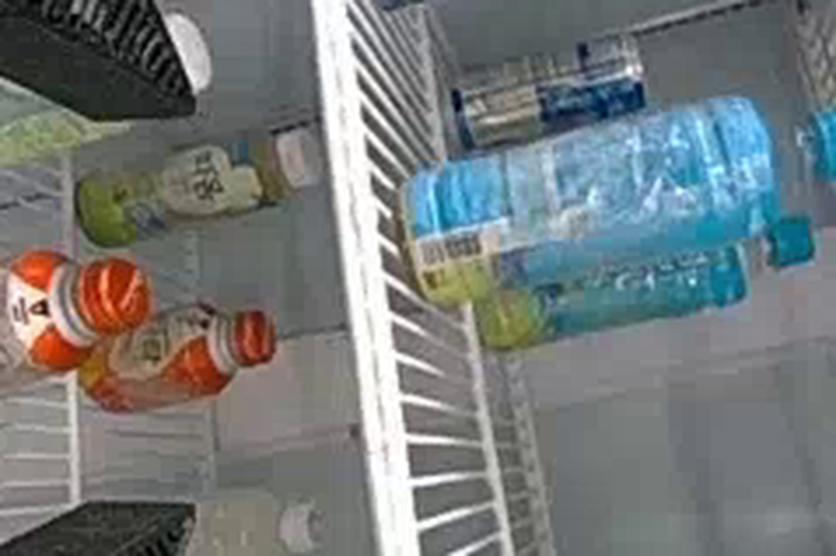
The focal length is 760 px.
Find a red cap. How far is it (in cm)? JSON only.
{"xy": [113, 295], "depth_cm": 37.5}
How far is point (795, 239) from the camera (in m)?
0.442
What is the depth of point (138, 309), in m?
0.385
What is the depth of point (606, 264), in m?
0.340
